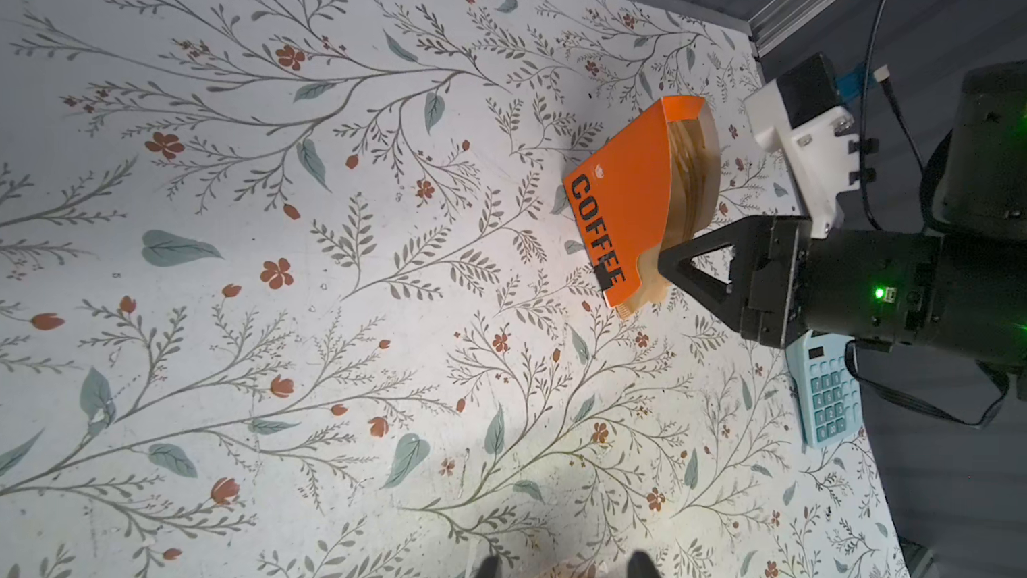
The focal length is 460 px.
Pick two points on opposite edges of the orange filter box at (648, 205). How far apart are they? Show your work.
True size ≈ 11.5 cm
Opposite edges: (580, 231), (719, 180)
Size in pixels = √((719 − 580)² + (231 − 180)²) = 148 px
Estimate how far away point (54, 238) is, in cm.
21.3
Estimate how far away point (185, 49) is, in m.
0.257
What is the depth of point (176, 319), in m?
0.232
